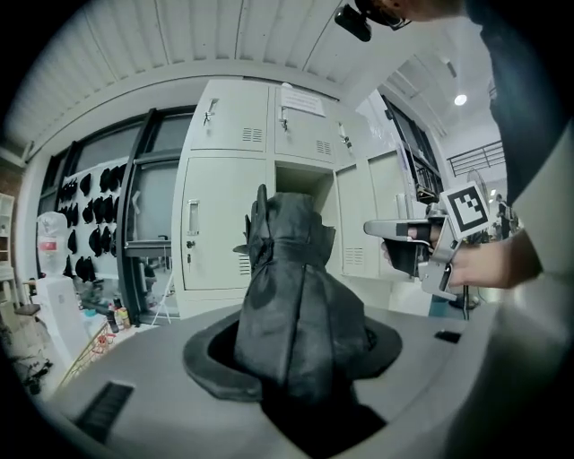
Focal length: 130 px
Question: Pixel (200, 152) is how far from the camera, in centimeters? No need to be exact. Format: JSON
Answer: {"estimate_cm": 36}

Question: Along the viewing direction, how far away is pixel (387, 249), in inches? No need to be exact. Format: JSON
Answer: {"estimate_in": 8}

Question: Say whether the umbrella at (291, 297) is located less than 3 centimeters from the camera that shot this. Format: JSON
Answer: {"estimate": false}

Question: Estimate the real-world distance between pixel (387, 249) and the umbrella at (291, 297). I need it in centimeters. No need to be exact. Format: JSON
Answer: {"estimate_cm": 23}

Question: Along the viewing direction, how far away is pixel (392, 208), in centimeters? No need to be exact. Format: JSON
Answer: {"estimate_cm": 36}

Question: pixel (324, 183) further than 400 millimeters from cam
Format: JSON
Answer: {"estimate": true}

